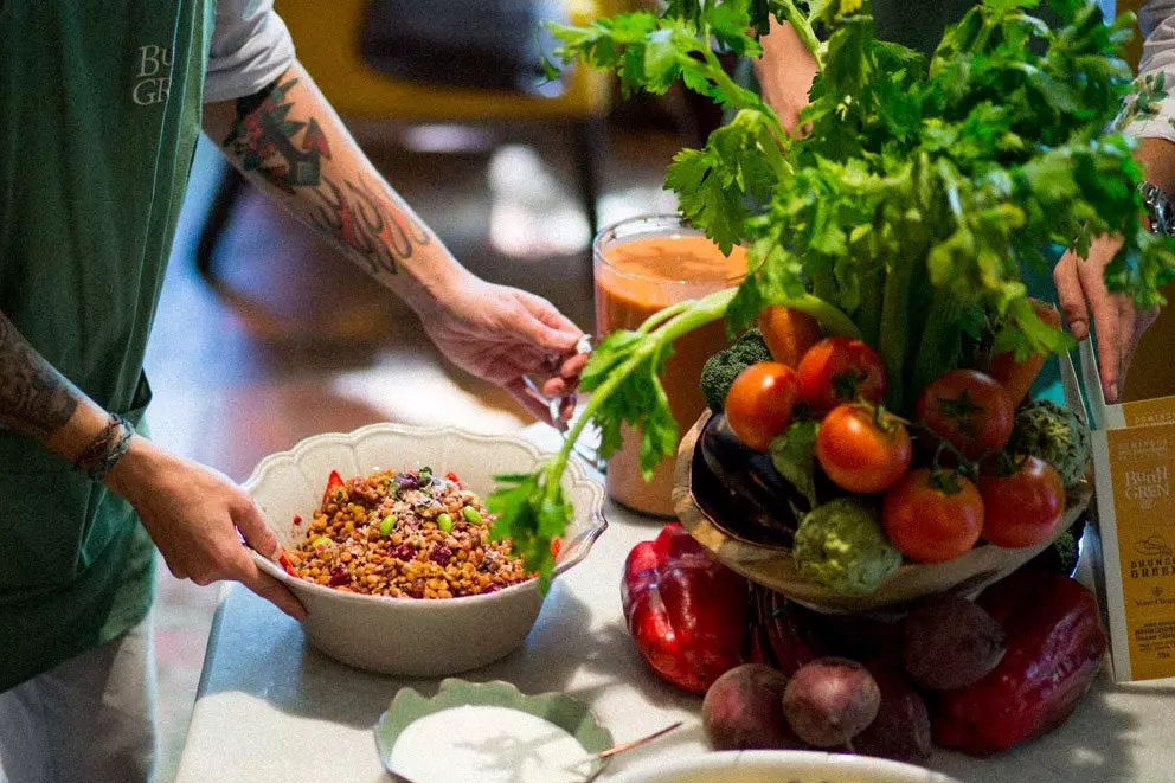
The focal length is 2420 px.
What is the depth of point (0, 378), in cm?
162.6
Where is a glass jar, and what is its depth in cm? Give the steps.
Pixel: (637, 294)
Opposite edges: (652, 513), (663, 214)
Size in the image = sqrt((663 - 652)**2 + (513 - 214)**2) = 299 px
Physical size ~ 23.1 cm
Depth = focal length * physical size / size in the image = 2420 * 23.1 / 299 = 187.0 cm
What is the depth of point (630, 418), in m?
1.49
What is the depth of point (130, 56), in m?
1.66
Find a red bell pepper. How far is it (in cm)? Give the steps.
Pixel: (1027, 665)
Opposite edges: (968, 752), (1082, 585)
Size in the image = sqrt((1082 - 968)**2 + (752 - 585)**2) = 202 px
Physical size ~ 13.1 cm
Depth = focal length * physical size / size in the image = 2420 * 13.1 / 202 = 156.9 cm
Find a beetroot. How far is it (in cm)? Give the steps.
Pixel: (747, 711)
Opposite edges: (716, 681), (793, 748)
Size in the image = sqrt((793 - 716)**2 + (748 - 681)**2) = 102 px
Physical size ~ 6.5 cm
Depth = focal length * physical size / size in the image = 2420 * 6.5 / 102 = 154.2 cm
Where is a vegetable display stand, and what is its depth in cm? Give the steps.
Pixel: (779, 560)
Opposite edges: (678, 518), (1013, 571)
Size in the image = sqrt((1013 - 678)**2 + (571 - 518)**2) = 339 px
Physical size ~ 22.0 cm
Depth = focal length * physical size / size in the image = 2420 * 22.0 / 339 = 157.1 cm
